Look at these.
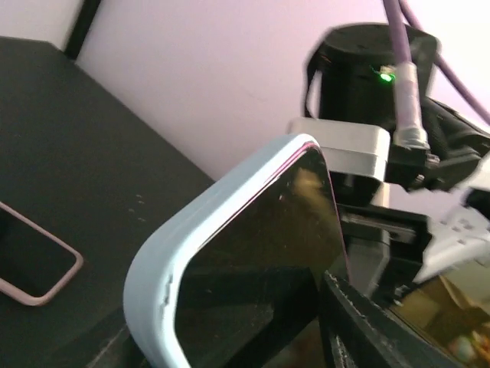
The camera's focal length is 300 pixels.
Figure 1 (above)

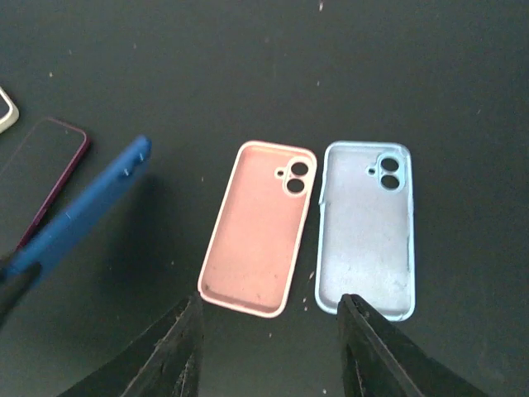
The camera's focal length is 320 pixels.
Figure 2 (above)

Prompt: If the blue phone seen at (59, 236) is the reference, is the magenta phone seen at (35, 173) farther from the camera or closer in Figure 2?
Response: farther

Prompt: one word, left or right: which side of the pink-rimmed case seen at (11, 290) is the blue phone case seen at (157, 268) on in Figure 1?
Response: right

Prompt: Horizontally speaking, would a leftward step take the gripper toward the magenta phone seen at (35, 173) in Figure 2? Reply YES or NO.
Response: YES

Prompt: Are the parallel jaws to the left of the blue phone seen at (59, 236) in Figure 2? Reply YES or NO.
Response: NO

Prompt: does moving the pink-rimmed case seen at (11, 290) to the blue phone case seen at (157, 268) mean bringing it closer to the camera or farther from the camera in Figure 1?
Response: closer

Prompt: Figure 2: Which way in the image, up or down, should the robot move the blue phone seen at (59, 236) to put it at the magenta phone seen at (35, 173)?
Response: up

